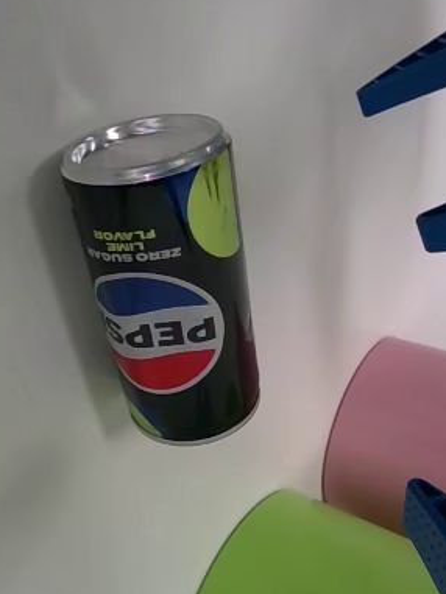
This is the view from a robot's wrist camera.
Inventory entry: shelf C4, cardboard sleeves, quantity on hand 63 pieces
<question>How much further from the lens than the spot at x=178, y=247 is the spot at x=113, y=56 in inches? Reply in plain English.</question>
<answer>The difference in camera distance, the spot at x=113, y=56 minus the spot at x=178, y=247, is 1.1 inches.</answer>
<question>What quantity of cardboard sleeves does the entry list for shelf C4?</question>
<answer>The entry lists 63 pieces.</answer>
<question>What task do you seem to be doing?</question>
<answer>Reaching to pick up a drink can</answer>
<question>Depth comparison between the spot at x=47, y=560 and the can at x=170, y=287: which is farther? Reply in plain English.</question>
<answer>Between the spot at x=47, y=560 and the can at x=170, y=287, the one lying at greater depth is the spot at x=47, y=560.</answer>
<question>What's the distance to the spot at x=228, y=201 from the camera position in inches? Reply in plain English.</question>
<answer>The z-distance from the camera to the spot at x=228, y=201 is 7.2 inches.</answer>
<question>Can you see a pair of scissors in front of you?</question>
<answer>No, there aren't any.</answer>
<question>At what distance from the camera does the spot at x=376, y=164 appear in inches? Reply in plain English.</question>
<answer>Looking through the camera, the spot at x=376, y=164 is about 15.7 inches away.</answer>
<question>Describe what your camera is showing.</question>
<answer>A dark Pepsi Zero Sugar Lime can appears upside down against a pale surface, with rounded green and pink objects at the lower right and blue gripper-like parts along the right edge.</answer>
